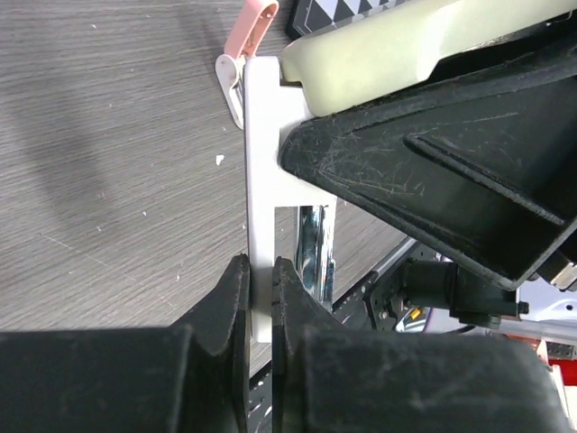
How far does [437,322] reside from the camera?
0.600 m

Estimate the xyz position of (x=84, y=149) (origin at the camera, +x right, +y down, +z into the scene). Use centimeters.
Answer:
(-13.4, -4.4, 24.7)

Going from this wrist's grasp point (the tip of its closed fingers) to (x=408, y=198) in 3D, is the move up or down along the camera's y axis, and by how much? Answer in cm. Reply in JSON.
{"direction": "up", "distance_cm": 2.4}

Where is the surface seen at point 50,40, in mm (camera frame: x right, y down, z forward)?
(-149, -110, 234)

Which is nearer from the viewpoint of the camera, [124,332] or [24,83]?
[124,332]

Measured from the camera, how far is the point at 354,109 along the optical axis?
10.6cm

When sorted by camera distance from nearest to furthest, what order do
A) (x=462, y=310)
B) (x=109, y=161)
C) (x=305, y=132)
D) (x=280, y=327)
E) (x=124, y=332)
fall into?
(x=124, y=332), (x=280, y=327), (x=305, y=132), (x=109, y=161), (x=462, y=310)

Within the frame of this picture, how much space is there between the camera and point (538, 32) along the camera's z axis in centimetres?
10.6

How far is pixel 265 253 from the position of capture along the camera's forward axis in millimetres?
123

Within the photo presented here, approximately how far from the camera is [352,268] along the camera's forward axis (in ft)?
1.541

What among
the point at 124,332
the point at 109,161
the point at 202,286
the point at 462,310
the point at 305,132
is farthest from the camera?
the point at 462,310

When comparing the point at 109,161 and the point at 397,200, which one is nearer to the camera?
the point at 397,200

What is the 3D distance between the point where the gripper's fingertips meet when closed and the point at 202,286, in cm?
17.7

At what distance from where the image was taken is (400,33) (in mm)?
96

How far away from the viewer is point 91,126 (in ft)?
0.824

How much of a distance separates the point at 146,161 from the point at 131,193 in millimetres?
27

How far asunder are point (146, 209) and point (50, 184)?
0.214ft

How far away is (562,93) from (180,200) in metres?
0.249

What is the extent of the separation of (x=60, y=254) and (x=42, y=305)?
0.104ft

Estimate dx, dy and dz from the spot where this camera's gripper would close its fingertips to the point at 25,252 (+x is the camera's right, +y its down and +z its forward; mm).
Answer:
(-144, 2, 71)

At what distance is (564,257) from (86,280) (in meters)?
0.250

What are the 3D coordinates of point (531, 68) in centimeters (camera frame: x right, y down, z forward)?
(6.0, -3.7, 9.9)

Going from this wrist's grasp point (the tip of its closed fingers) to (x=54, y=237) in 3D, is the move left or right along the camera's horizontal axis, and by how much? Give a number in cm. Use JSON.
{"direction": "left", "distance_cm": 13.4}

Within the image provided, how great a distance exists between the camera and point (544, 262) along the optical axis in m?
0.123

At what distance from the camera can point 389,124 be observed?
107 millimetres

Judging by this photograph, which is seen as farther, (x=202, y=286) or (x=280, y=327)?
(x=202, y=286)

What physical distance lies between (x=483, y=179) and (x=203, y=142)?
244mm
